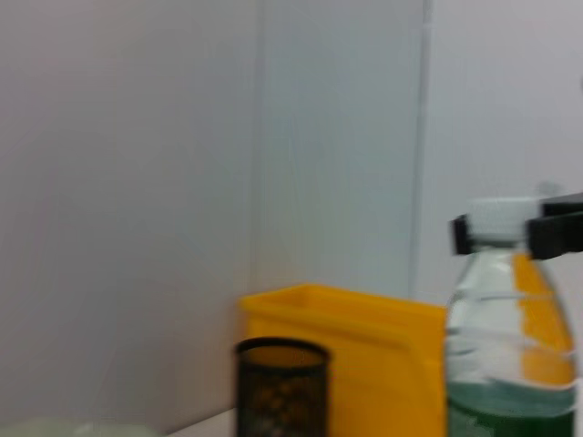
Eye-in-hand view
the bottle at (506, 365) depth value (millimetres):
253
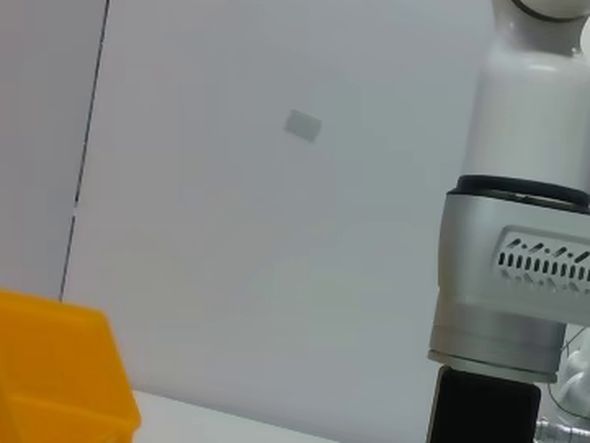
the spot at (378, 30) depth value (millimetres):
854
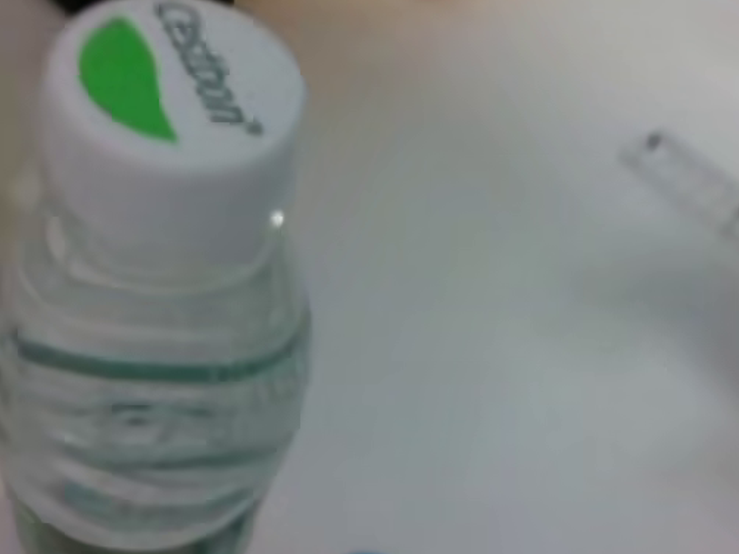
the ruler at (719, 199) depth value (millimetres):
396
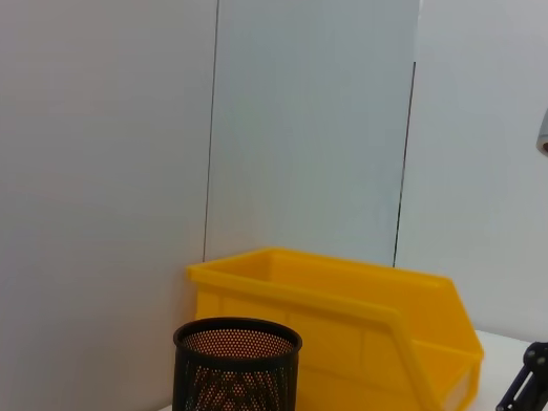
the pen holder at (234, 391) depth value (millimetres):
377
